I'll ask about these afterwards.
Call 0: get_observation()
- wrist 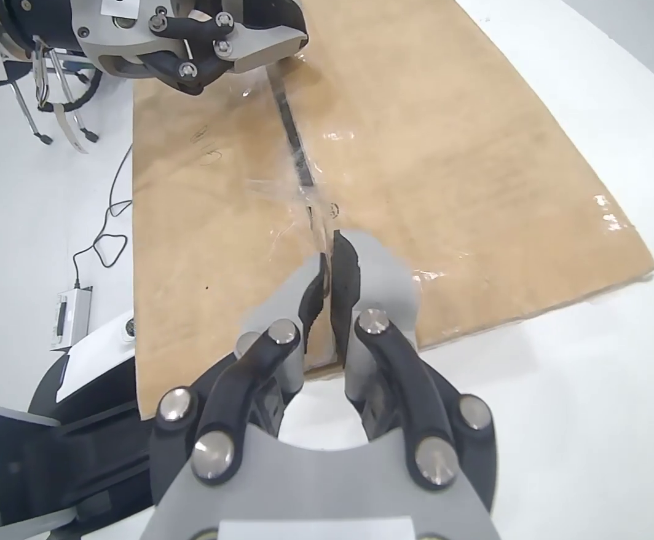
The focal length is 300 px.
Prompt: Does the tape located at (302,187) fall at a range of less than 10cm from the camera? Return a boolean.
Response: false

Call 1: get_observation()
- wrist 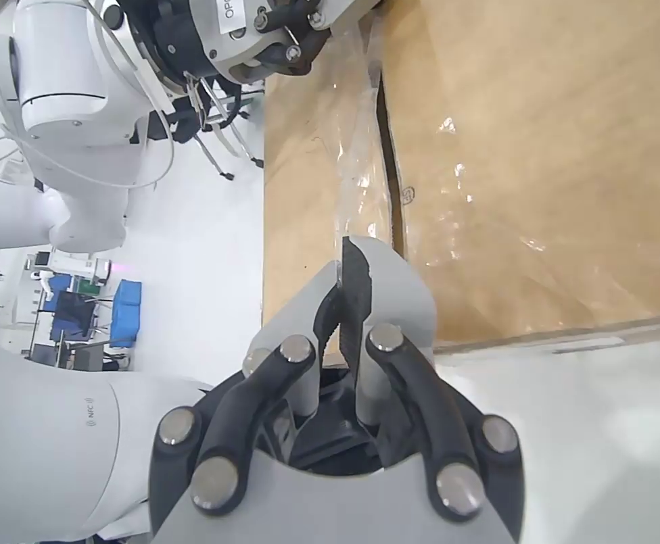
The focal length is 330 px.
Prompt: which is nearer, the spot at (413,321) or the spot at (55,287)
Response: spot at (413,321)

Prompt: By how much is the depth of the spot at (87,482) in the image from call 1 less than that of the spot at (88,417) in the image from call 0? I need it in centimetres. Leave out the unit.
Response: 29.0

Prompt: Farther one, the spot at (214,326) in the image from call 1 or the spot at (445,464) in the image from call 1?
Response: spot at (214,326) in the image from call 1

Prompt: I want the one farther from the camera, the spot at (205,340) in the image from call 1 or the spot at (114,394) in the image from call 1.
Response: spot at (205,340) in the image from call 1

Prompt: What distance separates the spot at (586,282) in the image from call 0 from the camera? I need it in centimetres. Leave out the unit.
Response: 11.6

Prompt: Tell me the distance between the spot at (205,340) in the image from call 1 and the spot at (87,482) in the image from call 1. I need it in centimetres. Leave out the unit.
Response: 178.5

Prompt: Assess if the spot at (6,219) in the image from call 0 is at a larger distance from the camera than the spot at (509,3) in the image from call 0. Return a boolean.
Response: true

